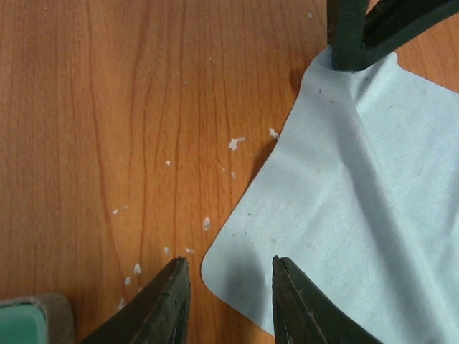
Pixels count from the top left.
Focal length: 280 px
[request] How big a vertical shift, in the gripper's frame, aims the gripper at the cloth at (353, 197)?
[reply] 1.5cm up
[request] what's the forward distance to the cloth from the fingertips along the gripper's pointing direction
1. 1.8cm
2. 2.8cm
3. 4.4cm
[reply] 2
[request] Tell me the sideways distance I'd have to cover to line up with the cloth.
1. 5.0cm to the left
2. 5.0cm to the right
[reply] 2
